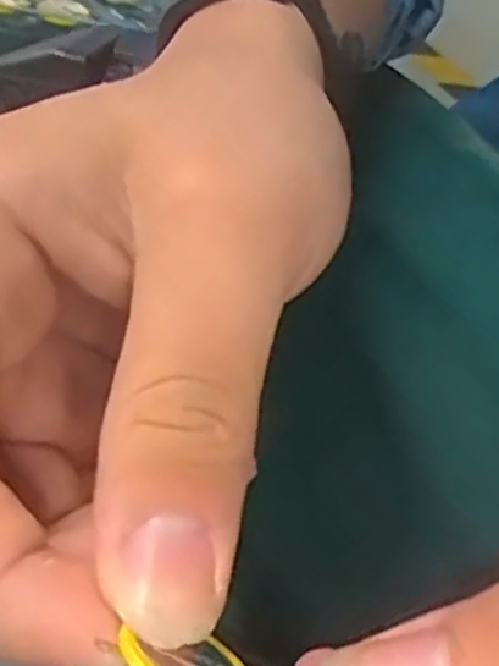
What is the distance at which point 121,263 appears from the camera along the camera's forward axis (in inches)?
5.92

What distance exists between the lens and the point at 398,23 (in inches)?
12.85

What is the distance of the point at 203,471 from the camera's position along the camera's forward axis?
0.132 meters

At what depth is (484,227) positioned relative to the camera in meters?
0.308

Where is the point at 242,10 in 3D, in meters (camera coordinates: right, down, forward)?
(-0.002, -0.079, 0.211)

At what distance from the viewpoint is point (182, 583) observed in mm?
124

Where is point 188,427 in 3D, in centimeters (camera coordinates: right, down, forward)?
(-0.9, 1.4, 13.2)

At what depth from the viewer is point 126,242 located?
0.150 m

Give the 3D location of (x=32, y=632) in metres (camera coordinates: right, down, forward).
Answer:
(-0.030, 0.041, 0.122)

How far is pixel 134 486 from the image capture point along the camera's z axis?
13.0 cm

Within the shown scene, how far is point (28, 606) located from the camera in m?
0.123

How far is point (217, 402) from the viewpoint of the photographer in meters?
0.134
